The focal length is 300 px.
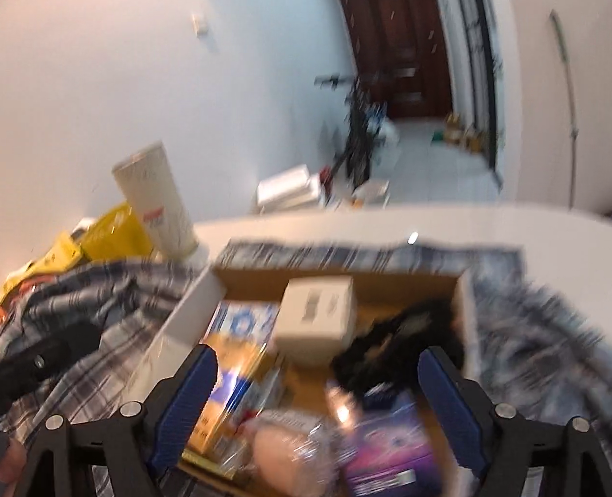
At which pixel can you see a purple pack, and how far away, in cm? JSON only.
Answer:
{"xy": [387, 459], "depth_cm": 12.9}

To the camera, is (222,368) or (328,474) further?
(222,368)

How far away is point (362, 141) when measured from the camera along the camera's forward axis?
1.758 meters

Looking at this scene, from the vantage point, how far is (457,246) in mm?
295

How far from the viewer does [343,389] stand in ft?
0.565

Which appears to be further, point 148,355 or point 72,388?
point 72,388

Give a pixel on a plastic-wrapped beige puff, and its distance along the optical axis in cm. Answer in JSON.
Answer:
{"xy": [290, 454], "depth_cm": 12.8}

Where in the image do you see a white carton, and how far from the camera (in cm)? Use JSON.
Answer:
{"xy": [317, 316], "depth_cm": 19.8}

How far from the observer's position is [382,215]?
38.4cm

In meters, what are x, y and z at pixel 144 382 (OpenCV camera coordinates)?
(-0.121, 0.097, 0.182)

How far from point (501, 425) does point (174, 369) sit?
0.209 m

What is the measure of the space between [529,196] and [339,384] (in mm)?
1425

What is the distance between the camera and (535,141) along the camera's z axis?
950mm

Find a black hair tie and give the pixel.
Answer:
(394, 342)

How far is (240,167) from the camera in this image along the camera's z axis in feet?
4.273

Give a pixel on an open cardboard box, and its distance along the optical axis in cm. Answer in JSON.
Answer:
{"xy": [186, 313], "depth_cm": 25.3}

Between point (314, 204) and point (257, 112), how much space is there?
1.892ft

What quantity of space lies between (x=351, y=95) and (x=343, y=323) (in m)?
2.239

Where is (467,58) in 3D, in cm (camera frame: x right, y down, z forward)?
(150.9, -185.9, 212.3)

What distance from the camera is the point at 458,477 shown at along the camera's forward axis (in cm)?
9.8

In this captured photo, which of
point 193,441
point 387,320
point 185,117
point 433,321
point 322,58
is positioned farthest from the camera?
point 322,58

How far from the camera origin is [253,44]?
4.289 feet
